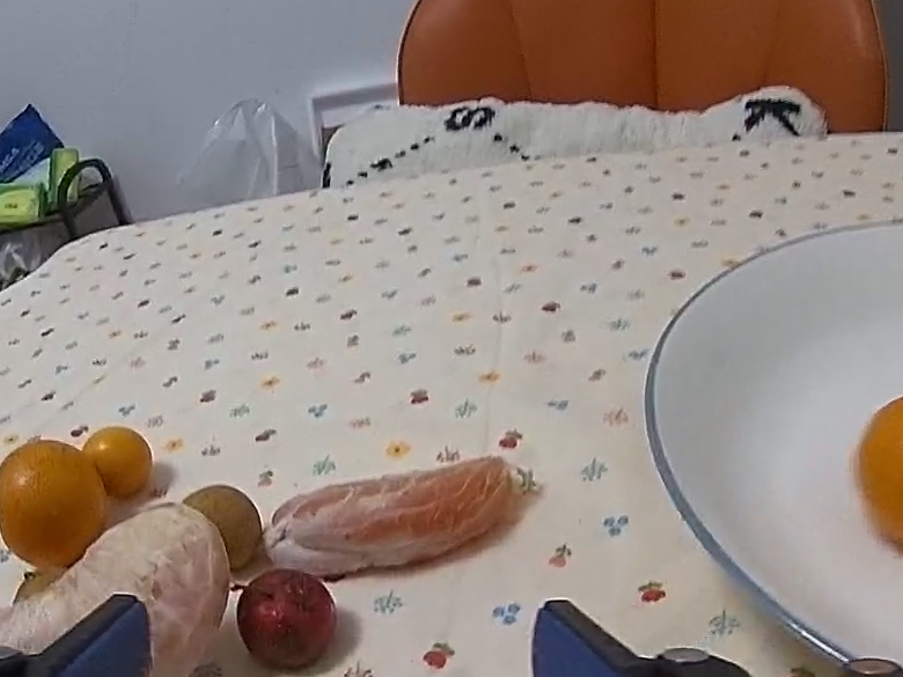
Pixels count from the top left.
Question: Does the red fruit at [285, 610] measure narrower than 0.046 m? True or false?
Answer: True

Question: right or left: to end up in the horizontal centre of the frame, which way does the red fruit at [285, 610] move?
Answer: Right

